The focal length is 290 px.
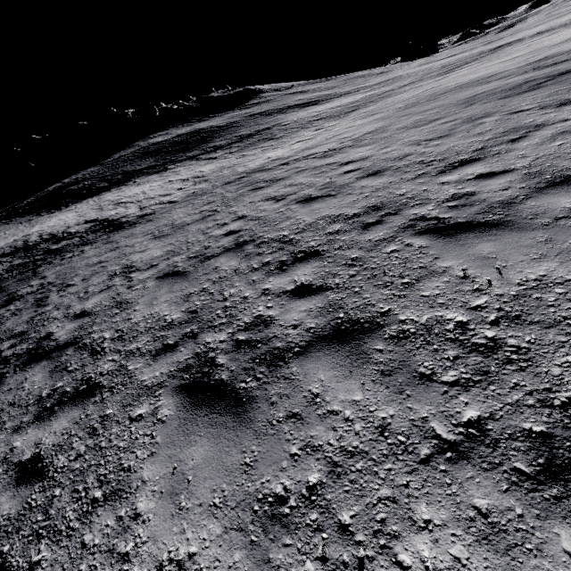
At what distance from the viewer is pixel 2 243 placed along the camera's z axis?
21812mm

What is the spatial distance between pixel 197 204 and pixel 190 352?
10007 mm

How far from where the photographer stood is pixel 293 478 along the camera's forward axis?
7.57 feet

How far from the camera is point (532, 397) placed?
216 cm

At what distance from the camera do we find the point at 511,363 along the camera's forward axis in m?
2.41

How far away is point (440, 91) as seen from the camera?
1611 cm

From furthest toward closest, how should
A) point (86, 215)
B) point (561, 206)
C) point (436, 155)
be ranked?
point (86, 215) → point (436, 155) → point (561, 206)

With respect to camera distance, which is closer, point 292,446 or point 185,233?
point 292,446

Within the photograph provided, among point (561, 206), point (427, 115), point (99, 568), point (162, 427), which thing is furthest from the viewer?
point (427, 115)

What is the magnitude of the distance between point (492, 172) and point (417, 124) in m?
7.00

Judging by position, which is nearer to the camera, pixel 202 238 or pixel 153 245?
pixel 202 238

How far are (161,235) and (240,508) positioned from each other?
9.63 m

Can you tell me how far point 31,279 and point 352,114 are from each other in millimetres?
22376

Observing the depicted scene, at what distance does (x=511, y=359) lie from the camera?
2439mm

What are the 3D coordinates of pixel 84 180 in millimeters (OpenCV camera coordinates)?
(-25259, -13161, 35844)

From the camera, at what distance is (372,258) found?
4.38 m

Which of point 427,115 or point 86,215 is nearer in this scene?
point 427,115

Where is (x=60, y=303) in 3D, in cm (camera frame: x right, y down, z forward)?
(-645, 52, 817)

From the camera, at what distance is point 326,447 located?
241 cm

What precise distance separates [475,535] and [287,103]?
56.7 metres

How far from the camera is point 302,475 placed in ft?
7.55

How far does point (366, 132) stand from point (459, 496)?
47.3ft

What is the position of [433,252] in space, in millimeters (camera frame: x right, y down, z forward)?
(2053, -453, 3969)
